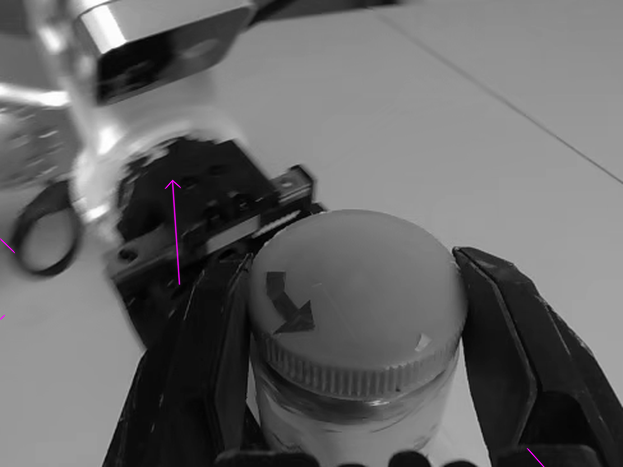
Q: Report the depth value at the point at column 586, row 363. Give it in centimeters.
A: Around 8.3 cm.
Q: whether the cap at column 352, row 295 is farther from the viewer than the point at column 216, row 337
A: yes
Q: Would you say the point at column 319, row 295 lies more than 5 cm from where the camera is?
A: yes
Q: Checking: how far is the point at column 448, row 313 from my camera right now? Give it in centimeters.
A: 11.0 cm.
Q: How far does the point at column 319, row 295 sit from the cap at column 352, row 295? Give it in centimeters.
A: It's about 0.7 cm.
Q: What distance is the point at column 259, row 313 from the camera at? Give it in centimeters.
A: Somewhere near 11.0 cm.
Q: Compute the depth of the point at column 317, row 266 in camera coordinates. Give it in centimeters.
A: Maybe 11.7 cm.
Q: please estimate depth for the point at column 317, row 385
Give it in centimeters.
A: 10.3 cm or so.
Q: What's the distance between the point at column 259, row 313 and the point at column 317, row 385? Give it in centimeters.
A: Somewhere around 2.0 cm.
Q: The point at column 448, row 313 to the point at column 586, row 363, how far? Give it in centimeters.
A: Roughly 3.2 cm.
